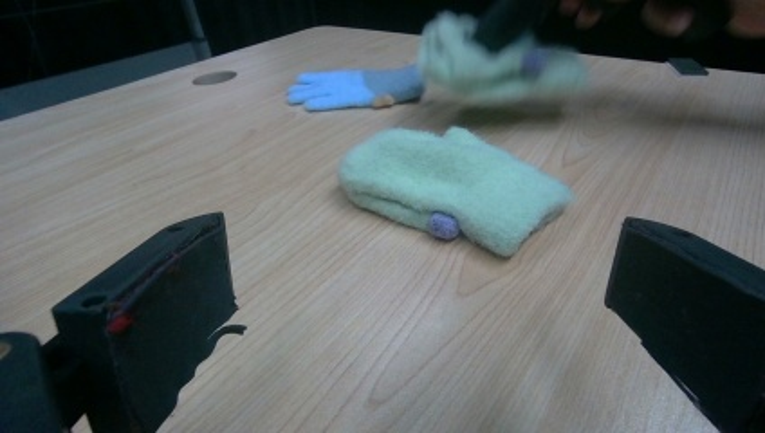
Query: What's the end-to-end length of the light green mitten at [444, 184]? Roughly is fine.
Result: 11 centimetres
Query: ok so the light green mitten at [444, 184] and the blue glove at [352, 87], which one is further away from the camera in this shot
Result: the blue glove
